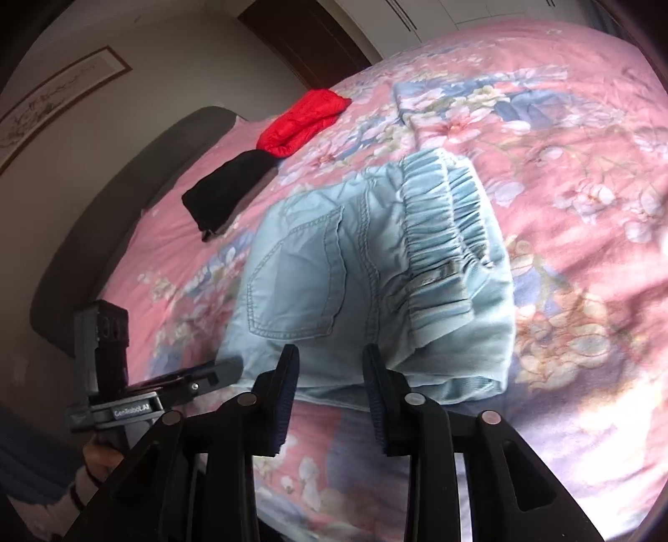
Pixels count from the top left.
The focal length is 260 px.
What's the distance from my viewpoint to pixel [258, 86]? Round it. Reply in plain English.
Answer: In this image, the depth of pixel [258, 86] is roughly 204 cm.
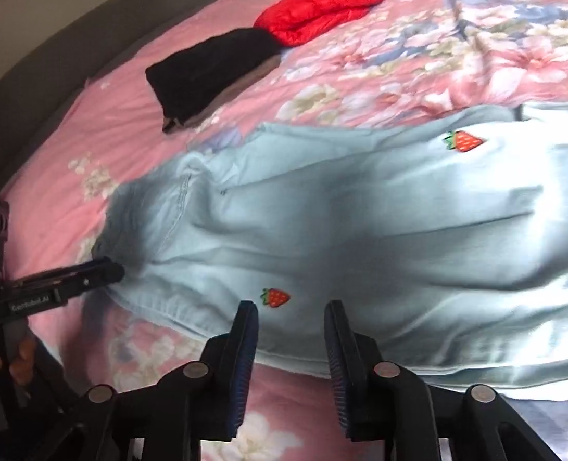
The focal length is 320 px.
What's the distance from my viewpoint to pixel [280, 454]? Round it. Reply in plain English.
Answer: In this image, the depth of pixel [280, 454] is roughly 12 cm.
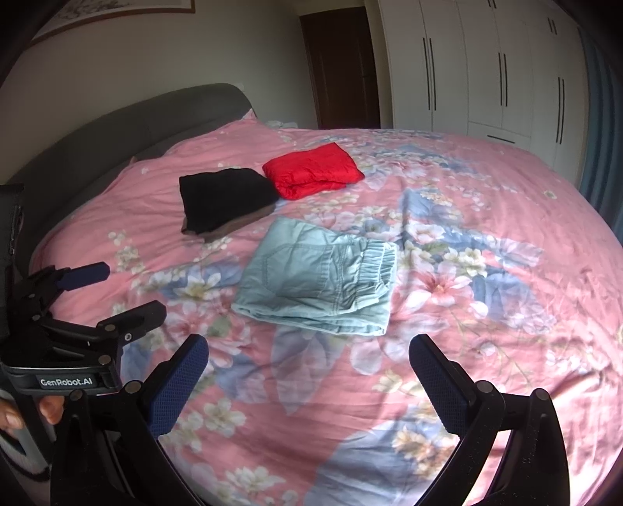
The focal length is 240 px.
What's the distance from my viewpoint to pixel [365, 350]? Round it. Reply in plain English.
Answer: In this image, the depth of pixel [365, 350] is roughly 29 cm.
